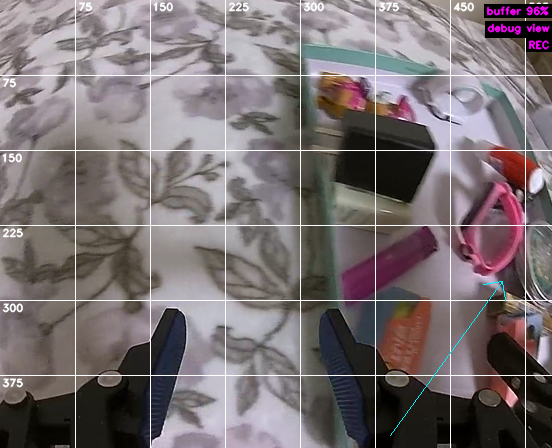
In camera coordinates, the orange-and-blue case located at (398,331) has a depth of 16.8 centimetres.
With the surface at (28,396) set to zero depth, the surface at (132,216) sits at 13.8 centimetres.
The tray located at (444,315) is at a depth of 19.8 centimetres.
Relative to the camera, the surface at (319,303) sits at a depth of 19.2 centimetres.
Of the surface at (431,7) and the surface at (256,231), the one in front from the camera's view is the surface at (256,231).
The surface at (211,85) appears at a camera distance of 24.4 centimetres.
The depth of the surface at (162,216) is 19.8 centimetres.
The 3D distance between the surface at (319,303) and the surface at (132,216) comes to 12.8 centimetres.
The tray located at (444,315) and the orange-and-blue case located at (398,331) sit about 5.5 centimetres from each other.
